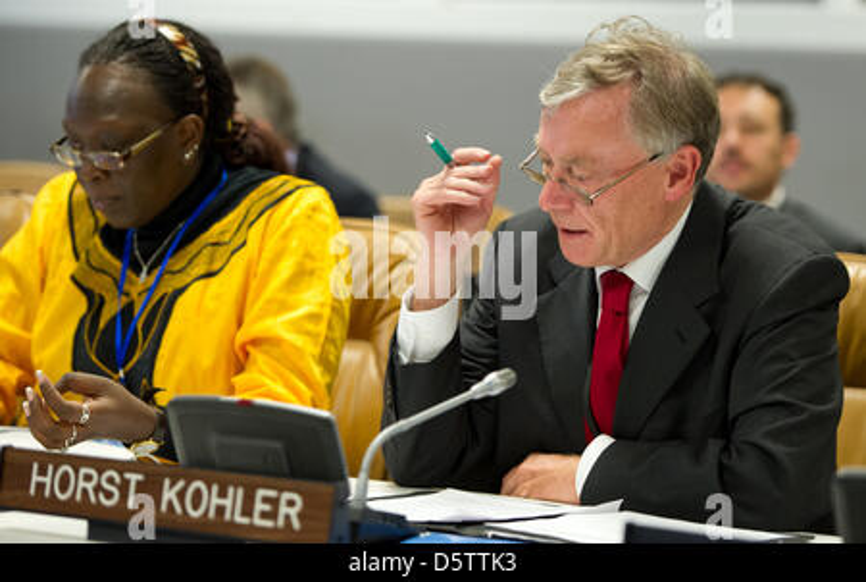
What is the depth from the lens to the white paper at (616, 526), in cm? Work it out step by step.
Edges: (501, 531), (760, 531)
True size parallel to the image plane ≈ 33.4 cm
Size in pixels = 760 - 501 = 259 px
Focal length ≈ 2510 px
Depth = focal length · true size / size in pixels = 2510 · 33.4 / 259 = 323.7 cm
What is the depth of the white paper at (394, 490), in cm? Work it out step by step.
Edges: (351, 486), (436, 492)
True size parallel to the image plane ≈ 13.2 cm
Size in pixels = √((436 - 351)² + (492 - 486)²) = 85 px
Depth = focal length · true size / size in pixels = 2510 · 13.2 / 85 = 389.8 cm
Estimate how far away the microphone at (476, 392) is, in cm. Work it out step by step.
Edges: (351, 501), (513, 370)
True size parallel to the image plane ≈ 24.7 cm
Size in pixels = √((513 - 351)² + (501 - 370)²) = 208 px
Depth = focal length · true size / size in pixels = 2510 · 24.7 / 208 = 298.1 cm
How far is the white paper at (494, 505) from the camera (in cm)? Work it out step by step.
Edges: (369, 505), (621, 505)
True size parallel to the image plane ≈ 35.3 cm
Size in pixels = 621 - 369 = 252 px
Depth = focal length · true size / size in pixels = 2510 · 35.3 / 252 = 351.6 cm
